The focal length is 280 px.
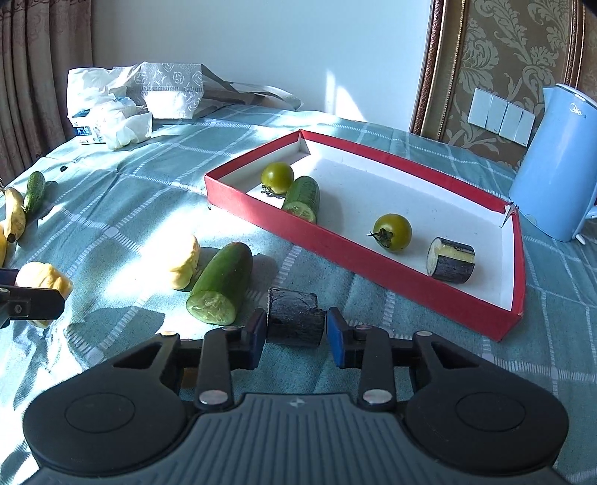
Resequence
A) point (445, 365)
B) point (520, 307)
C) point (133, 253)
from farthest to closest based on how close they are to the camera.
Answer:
point (133, 253) > point (520, 307) > point (445, 365)

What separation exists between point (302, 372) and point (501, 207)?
1.001 ft

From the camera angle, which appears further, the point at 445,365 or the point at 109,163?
the point at 109,163

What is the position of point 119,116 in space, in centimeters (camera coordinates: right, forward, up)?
(-31.1, 37.9, 23.1)

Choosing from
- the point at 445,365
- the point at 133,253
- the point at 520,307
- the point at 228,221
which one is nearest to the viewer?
the point at 445,365

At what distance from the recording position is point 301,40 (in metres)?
0.59

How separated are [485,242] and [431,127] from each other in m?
0.41

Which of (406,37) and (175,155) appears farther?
(406,37)

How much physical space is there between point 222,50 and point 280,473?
920 mm

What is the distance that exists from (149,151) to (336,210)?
32.5 cm

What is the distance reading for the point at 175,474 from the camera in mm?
32

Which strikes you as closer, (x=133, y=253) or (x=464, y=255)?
(x=464, y=255)

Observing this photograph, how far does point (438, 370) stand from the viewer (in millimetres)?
63

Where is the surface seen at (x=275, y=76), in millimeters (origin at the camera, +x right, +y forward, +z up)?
(-59, 688, 490)

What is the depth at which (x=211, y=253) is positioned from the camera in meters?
0.24

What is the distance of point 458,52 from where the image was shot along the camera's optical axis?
1.366 feet

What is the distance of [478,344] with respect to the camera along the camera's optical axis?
17.8cm

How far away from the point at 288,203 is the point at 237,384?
152 mm

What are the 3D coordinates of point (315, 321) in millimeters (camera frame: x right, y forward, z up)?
(10, 141, -37)

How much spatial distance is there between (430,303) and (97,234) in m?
0.32

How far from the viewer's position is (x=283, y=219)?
0.769 ft

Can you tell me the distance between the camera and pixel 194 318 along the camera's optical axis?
0.621 ft

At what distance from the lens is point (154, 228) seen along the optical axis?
0.849 ft
